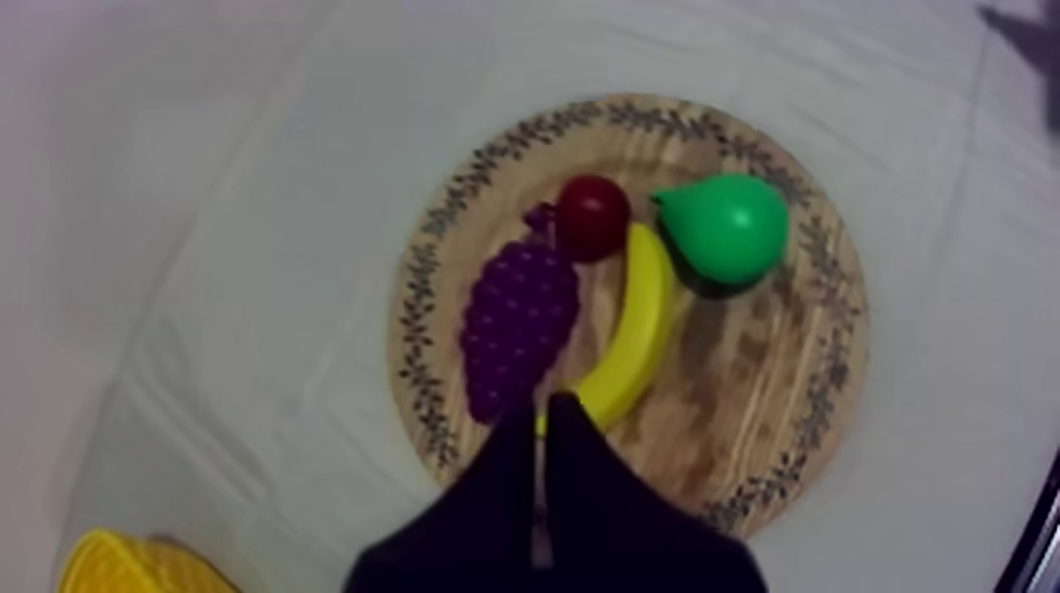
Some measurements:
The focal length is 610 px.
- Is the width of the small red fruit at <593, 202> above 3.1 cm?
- Yes
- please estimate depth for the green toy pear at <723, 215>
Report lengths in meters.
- Roughly 0.345 m
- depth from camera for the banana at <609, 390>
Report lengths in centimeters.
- Roughly 36.4 cm
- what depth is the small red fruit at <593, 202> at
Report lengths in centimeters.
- Roughly 38.0 cm
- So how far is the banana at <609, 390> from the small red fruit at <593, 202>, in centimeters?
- Roughly 11.7 cm
